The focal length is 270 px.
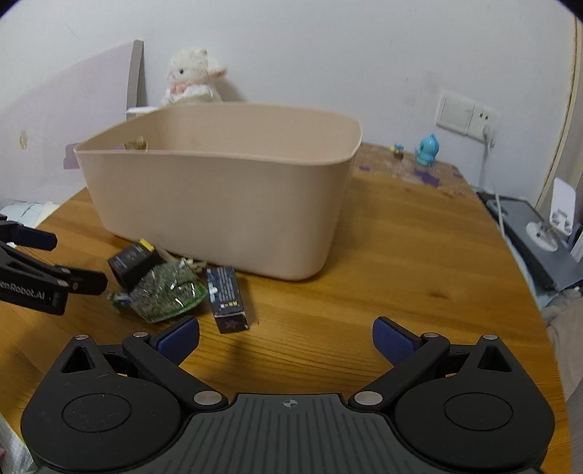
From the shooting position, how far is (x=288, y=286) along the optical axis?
0.814 ft

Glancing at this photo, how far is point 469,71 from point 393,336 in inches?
26.53

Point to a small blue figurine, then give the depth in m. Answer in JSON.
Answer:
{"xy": [428, 150], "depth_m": 0.510}

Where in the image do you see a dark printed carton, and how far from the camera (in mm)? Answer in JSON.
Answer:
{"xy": [228, 297], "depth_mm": 203}

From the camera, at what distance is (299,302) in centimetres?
23.6

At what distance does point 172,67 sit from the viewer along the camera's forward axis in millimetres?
477

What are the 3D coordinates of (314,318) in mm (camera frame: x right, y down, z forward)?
(21, 52, 223)

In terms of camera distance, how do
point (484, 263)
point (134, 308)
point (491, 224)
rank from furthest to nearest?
point (491, 224), point (484, 263), point (134, 308)

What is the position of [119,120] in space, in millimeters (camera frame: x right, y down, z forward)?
(-482, -388, 595)

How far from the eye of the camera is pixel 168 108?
0.344 metres

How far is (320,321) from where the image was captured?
22.1cm

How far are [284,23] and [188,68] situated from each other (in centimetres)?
24.4

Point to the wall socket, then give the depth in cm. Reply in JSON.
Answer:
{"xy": [466, 115], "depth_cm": 48.7}

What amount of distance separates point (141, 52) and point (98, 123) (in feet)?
0.830

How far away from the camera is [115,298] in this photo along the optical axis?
0.683ft

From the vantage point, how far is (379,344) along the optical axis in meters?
0.124

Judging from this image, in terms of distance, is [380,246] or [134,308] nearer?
[134,308]

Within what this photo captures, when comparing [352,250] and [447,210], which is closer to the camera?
[352,250]

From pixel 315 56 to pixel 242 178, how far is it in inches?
20.90

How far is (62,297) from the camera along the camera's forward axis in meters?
0.131
